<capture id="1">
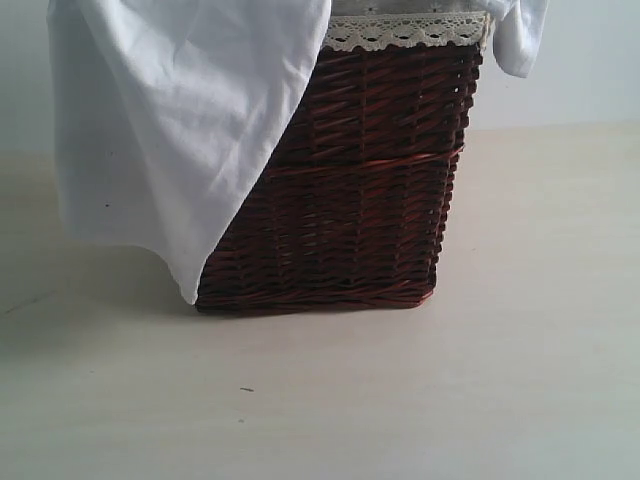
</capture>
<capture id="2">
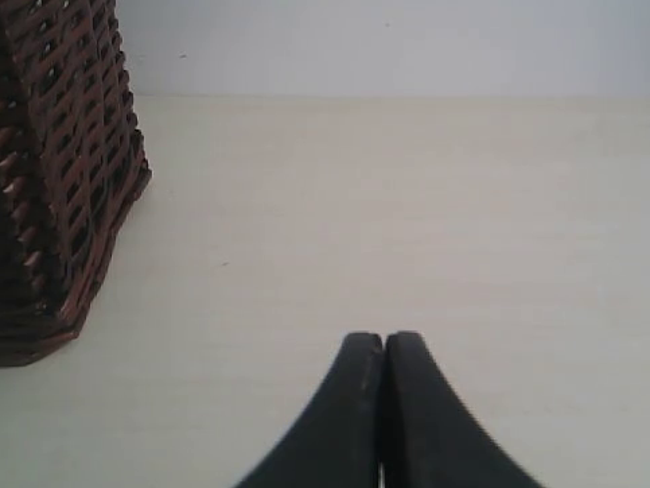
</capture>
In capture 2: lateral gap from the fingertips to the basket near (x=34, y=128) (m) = 0.165 left
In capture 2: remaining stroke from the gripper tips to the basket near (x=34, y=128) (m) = 0.217
